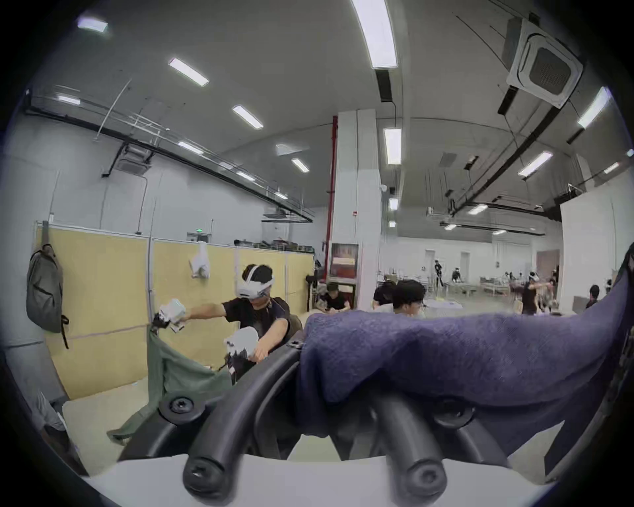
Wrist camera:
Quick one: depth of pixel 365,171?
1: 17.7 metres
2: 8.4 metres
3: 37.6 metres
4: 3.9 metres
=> 4: 3.9 metres
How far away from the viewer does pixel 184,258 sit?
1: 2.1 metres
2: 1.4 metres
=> 2: 1.4 metres
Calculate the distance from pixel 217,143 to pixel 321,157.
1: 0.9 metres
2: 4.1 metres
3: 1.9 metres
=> 2: 4.1 metres
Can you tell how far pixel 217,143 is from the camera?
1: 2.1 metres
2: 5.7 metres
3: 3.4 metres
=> 2: 5.7 metres
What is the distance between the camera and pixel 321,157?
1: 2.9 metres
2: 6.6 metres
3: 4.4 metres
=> 2: 6.6 metres
